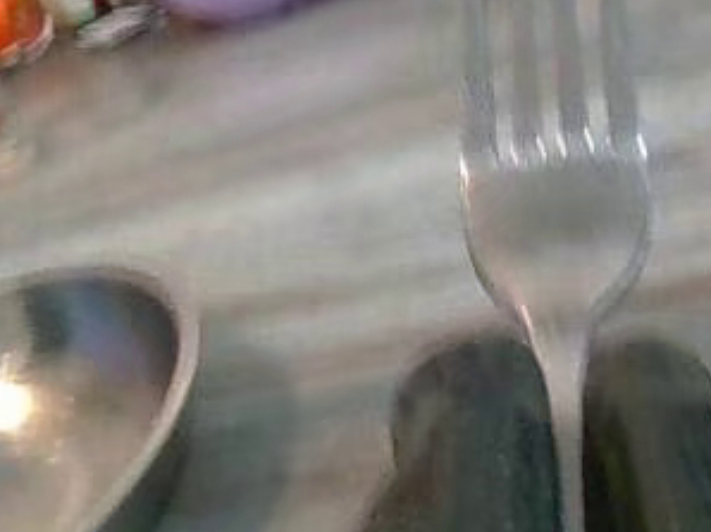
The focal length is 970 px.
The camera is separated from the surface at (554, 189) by 4.6 in.
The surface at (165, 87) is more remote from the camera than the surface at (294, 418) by 11.0 in.
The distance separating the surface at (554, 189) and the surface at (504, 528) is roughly 2.5 in.
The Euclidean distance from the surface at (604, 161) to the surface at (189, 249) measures 9.2 in.
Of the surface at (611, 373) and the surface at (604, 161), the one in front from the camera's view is the surface at (611, 373).
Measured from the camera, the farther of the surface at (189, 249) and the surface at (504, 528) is the surface at (189, 249).
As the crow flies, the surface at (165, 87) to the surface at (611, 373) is 17.9 in.
